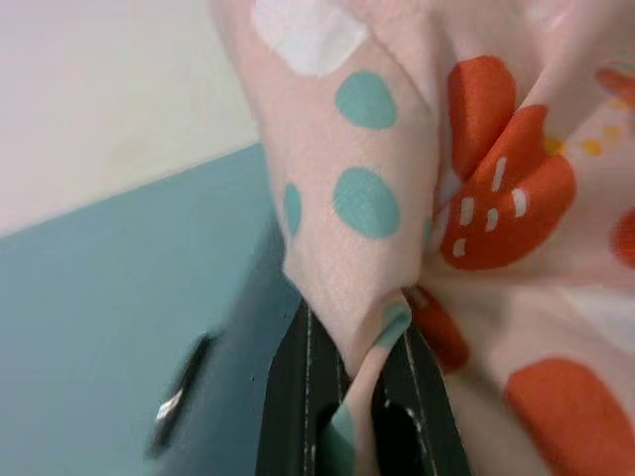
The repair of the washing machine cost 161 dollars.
Checking: how far is the spot at 503,247 from my camera right now? Report lengths in cm. Answer in a sentence.

The z-distance from the camera to the spot at 503,247 is 9.3 centimeters.

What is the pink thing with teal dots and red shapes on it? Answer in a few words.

A piece of patterned cloth

Which is more close to camera, the spot at 354,401 or the blanket located at 446,199? Answer in a sentence.

Comparing the spot at 354,401 with the blanket located at 446,199, the nearer to the camera is the spot at 354,401.

Distance, the blanket located at 446,199 to the spot at 487,228? Report lengths in cm. Reply in plain English.

Straight-line distance, the blanket located at 446,199 to the spot at 487,228: 1.1 centimeters.

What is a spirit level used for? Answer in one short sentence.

It is used to check whether a surface is level or upright.

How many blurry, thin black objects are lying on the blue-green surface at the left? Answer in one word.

One

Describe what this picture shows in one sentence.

A black gripper is pinching a pink cloth printed with teal dots and red shapes, with a blurry blue-green surface and a pale background behind it.

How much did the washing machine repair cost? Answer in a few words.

161 dollars

How far from the camera would you say the spot at 487,228 is? Report lengths in cm. Answer in a sentence.

The distance between the lens and the spot at 487,228 is 9.2 centimeters.

